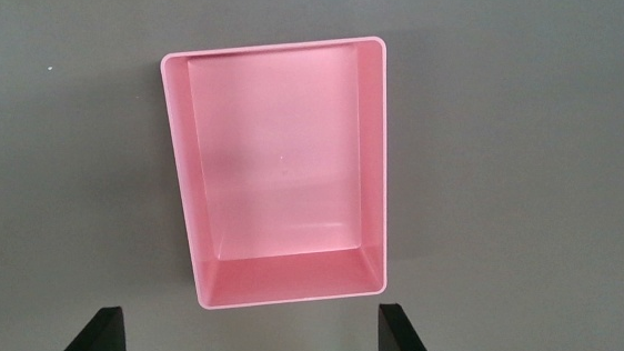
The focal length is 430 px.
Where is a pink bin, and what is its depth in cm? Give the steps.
Position in the image: (279, 126)
Endpoints: (272, 46), (293, 300)
Size in the image = √((293 - 272)² + (300 - 46)²) = 255 px
Real size ≈ 32.4 cm
Depth = focal length · real size / size in the image = 430 · 32.4 / 255 = 54.6 cm
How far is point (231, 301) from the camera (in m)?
0.550
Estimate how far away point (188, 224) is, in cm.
51.1
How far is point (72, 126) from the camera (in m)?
0.564
